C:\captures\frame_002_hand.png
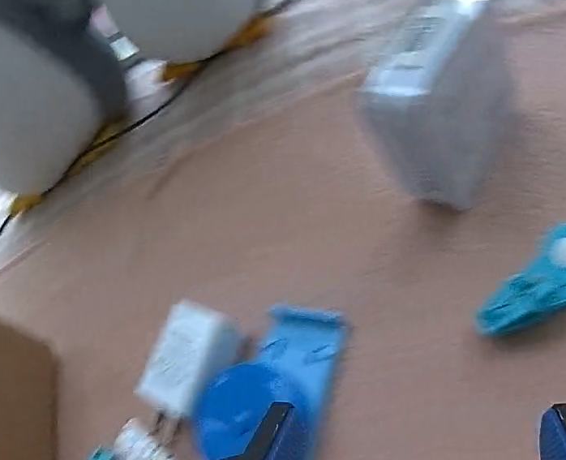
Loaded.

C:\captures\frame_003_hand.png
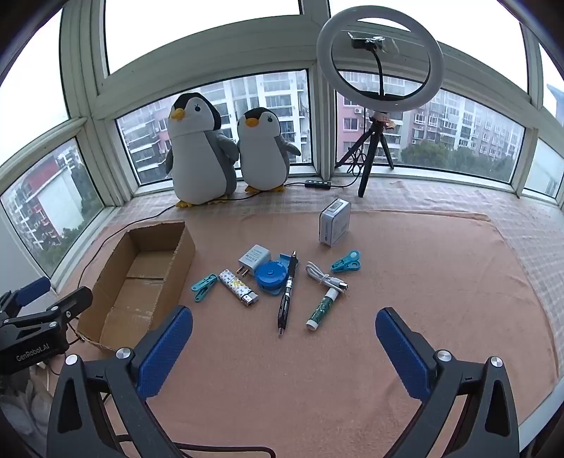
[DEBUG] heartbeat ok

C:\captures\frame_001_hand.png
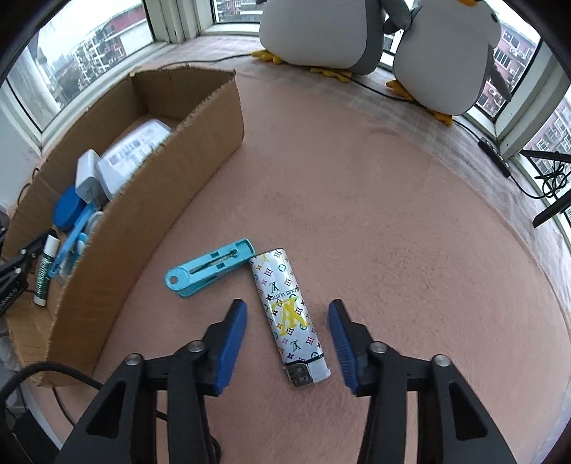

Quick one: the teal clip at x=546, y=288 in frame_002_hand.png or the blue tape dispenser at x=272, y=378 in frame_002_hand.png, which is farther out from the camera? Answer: blue tape dispenser
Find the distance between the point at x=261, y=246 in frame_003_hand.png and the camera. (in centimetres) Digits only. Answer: 41.3
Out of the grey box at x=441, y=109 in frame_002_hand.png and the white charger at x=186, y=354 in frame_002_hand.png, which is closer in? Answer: grey box
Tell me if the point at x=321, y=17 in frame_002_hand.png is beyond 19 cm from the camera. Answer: Yes
